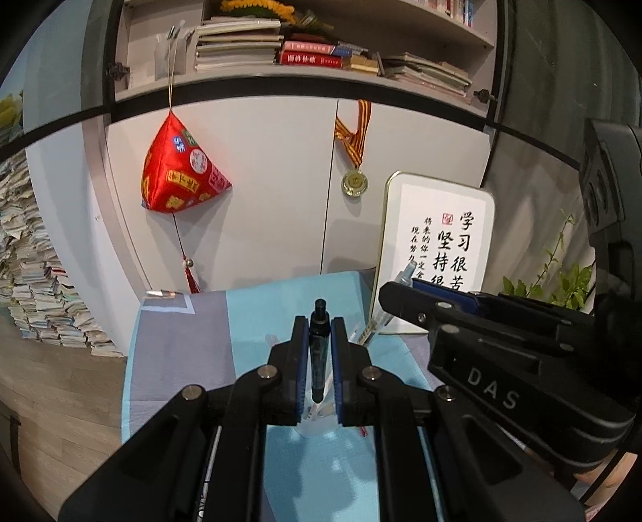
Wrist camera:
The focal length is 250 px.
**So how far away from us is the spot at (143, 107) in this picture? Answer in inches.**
13.2in.

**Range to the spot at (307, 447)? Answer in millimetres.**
227mm.

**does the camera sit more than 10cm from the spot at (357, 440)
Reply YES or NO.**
YES.

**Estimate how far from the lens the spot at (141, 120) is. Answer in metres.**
0.337m.

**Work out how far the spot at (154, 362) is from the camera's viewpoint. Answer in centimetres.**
27.7cm.

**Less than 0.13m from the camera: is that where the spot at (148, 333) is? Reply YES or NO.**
NO.

